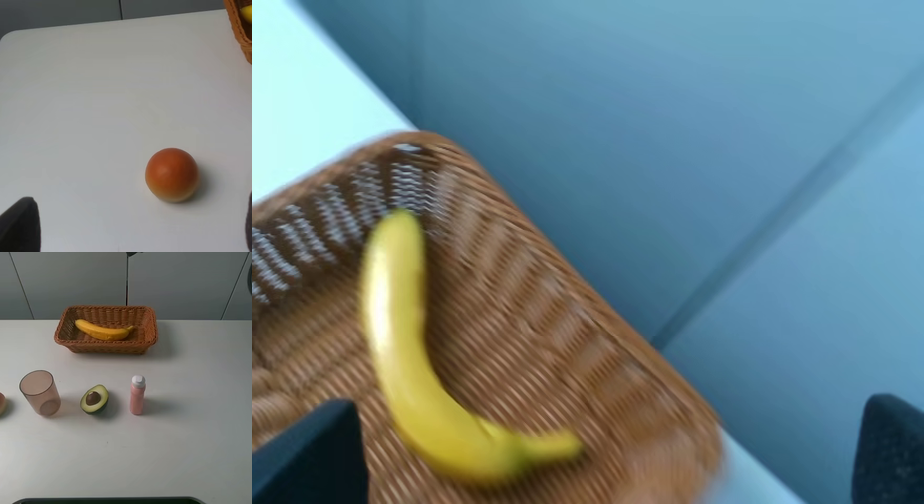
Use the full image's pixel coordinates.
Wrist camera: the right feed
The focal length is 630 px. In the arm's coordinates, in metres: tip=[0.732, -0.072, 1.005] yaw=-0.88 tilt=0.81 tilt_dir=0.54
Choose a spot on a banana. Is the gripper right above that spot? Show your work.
Banana: pixel (400, 336)
Going straight down, the gripper lands at: (521, 493)
Gap right in the picture ≈ -0.073 m
Gap up in the picture ≈ 0.083 m
Picture right, in the arm's axes = (cos(yaw), sin(yaw)) = (cos(-0.88), sin(-0.88)) = (0.637, -0.771)
Picture up, in the arm's axes = (-sin(yaw), cos(yaw)) = (0.771, 0.637)
Move = gap right × picture right + gap up × picture up = -0.073 × (0.637, -0.771) + 0.083 × (0.771, 0.637) = (0.017, 0.109) m
Goal = tip + move = (0.732, -0.072) + (0.017, 0.109) = (0.749, 0.037) m
Length of the move = √(0.017² + 0.109²) = 0.110 m
Lined up (within 0.02 m)? 0.110 ≥ 0.02, so no
